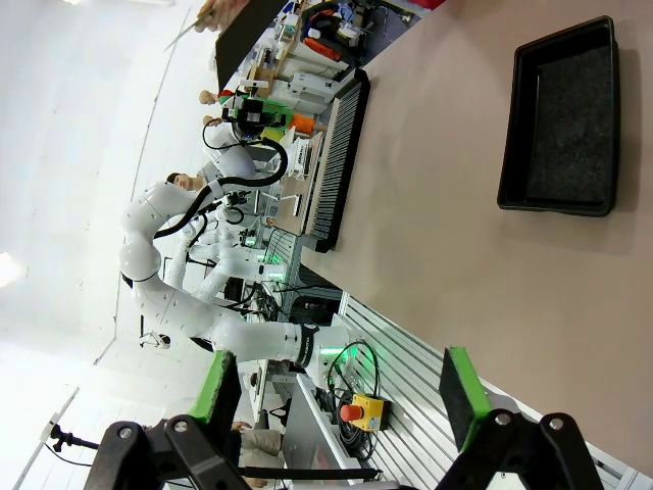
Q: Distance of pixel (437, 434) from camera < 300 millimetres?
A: No
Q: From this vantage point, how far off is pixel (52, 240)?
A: About 4294 millimetres from the camera.
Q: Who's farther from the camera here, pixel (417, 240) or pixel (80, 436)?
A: That would be pixel (80, 436).
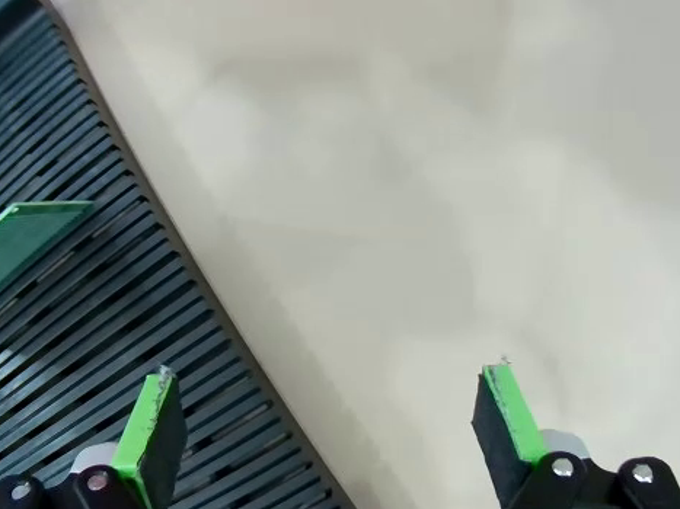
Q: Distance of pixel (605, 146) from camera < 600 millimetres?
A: Yes
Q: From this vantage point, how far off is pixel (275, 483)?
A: About 222 millimetres from the camera.
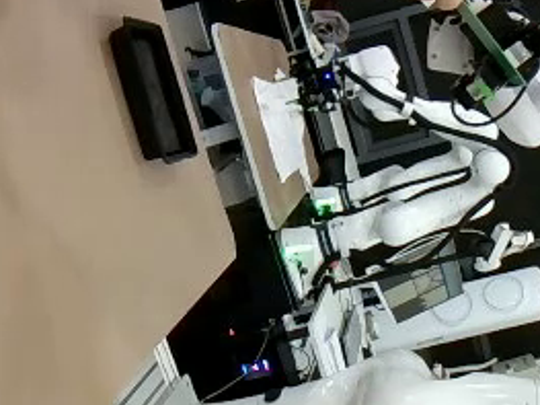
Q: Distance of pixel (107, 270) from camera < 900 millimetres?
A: Yes
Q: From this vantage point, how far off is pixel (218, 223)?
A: About 1133 millimetres from the camera.
